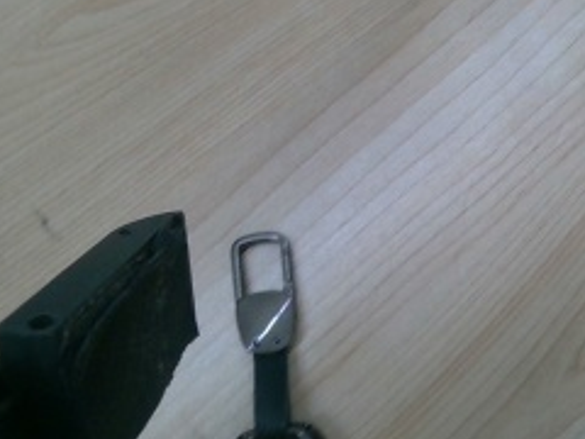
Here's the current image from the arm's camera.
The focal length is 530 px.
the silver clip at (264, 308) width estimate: 2.1 centimeters
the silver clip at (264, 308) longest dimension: 4.3 centimeters
